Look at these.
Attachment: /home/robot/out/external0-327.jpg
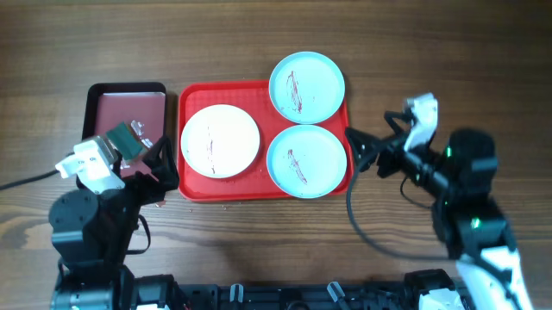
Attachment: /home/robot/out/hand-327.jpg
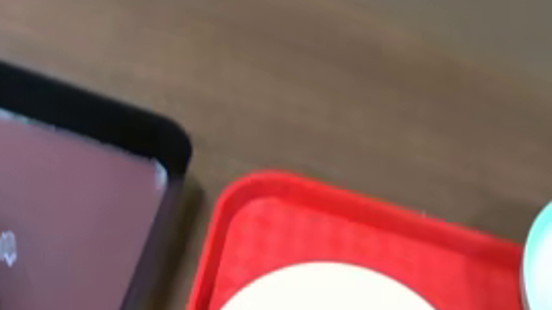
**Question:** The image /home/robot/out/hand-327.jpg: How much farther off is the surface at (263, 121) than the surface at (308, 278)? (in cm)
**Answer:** 9.9

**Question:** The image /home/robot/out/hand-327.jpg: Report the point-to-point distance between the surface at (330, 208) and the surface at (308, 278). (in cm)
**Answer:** 7.1

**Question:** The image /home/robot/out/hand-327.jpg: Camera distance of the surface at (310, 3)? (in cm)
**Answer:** 62.6

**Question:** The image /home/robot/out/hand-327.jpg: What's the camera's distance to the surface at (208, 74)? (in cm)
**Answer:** 53.0

